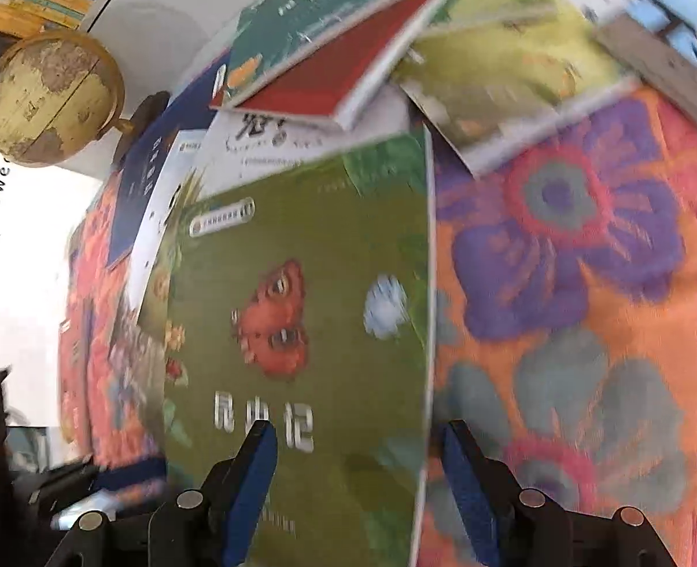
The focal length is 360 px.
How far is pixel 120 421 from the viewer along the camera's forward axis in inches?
10.34

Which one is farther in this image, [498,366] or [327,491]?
[327,491]

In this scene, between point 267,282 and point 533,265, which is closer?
point 533,265

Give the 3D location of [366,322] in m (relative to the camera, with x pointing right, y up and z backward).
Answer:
(0.007, -0.015, -0.137)

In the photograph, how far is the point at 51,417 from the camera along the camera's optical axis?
528 millimetres

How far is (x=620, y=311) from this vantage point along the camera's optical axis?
0.292ft

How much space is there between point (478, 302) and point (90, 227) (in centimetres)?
53.3

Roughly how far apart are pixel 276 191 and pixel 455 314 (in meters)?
0.11

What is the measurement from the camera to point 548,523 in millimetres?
56

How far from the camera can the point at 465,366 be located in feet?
0.38

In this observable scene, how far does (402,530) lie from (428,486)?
0.070 ft

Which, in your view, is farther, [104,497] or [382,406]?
[104,497]

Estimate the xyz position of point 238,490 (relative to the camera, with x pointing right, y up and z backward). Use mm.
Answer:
(-27, -49, -74)

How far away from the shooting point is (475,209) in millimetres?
127

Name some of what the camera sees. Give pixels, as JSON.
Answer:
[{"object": "globe", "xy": [56, 101]}]

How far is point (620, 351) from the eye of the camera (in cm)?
8.6

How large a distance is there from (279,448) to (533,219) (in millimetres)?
142

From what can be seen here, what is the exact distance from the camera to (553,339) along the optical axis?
0.330ft
